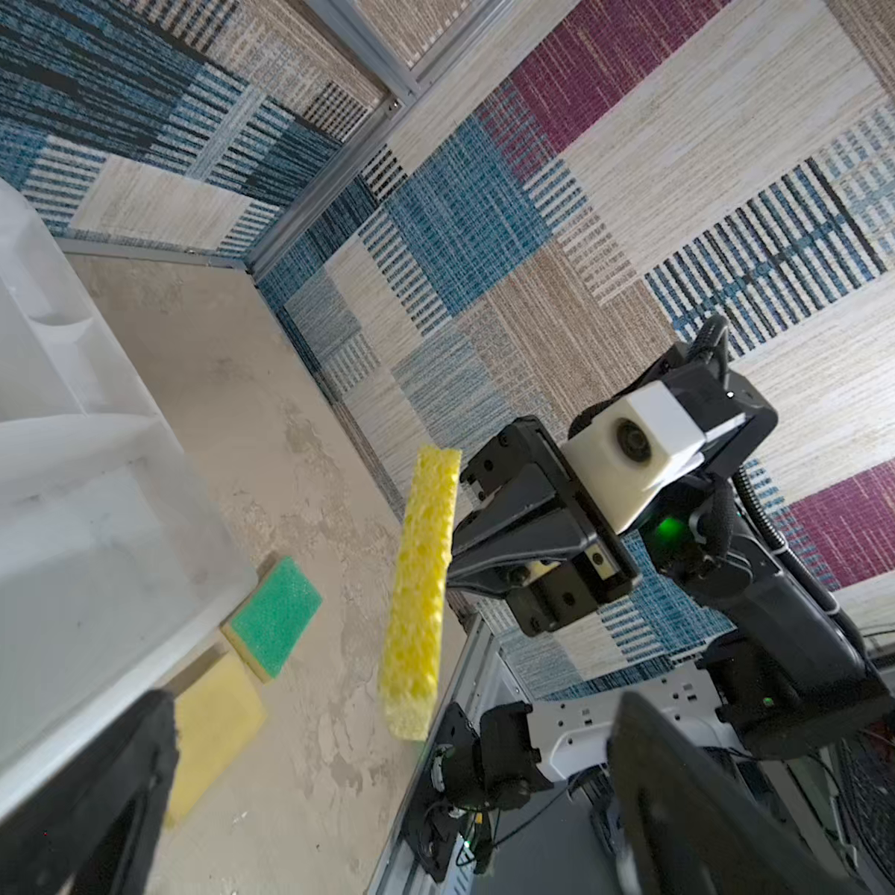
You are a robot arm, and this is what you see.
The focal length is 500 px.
Query: distance gripper fingertips→the yellow block at pixel (221, 716)? Measure in mm.
Result: 415 millimeters
